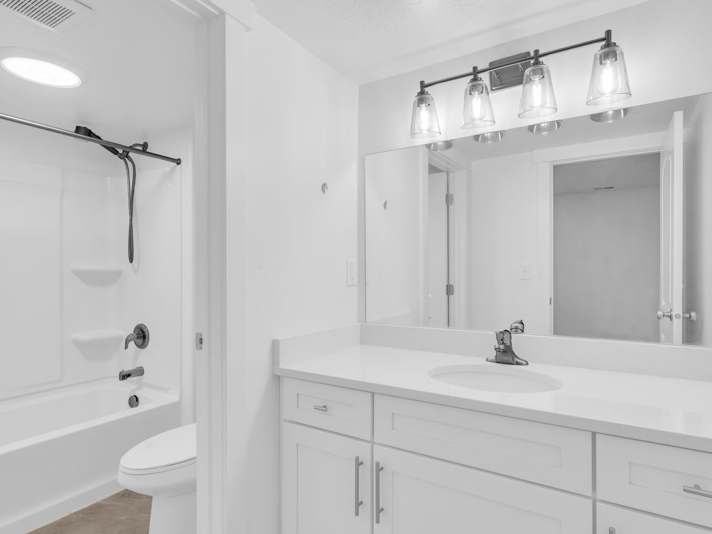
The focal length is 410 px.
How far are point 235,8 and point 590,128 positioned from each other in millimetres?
1383

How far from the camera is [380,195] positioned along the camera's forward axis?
6.79 feet

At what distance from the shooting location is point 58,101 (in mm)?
2274

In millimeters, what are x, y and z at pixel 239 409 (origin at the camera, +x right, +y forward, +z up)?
(-410, 1452, -506)

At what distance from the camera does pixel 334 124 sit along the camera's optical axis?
198cm

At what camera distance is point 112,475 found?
238 centimetres

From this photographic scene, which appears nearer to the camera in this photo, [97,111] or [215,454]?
[215,454]

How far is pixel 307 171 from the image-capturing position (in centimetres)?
180

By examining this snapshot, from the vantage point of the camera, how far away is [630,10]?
4.86ft

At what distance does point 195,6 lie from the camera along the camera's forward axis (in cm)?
136

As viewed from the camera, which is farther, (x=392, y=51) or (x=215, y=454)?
(x=392, y=51)

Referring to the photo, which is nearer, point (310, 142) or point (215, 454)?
point (215, 454)

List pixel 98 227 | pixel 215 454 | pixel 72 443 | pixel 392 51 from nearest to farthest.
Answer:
pixel 215 454 → pixel 392 51 → pixel 72 443 → pixel 98 227

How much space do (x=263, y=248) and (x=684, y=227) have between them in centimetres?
152

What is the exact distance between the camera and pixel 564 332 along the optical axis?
160 cm

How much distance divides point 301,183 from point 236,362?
79 cm

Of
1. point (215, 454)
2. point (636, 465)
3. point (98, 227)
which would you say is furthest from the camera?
point (98, 227)

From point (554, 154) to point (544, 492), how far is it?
1.26m

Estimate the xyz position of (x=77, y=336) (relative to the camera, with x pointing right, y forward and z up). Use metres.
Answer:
(-1.88, 2.82, -0.48)

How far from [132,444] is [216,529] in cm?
138

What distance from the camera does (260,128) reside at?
1571mm

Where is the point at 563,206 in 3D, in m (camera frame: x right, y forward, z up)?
(0.85, 1.64, 0.25)

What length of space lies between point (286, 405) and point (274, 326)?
0.31m
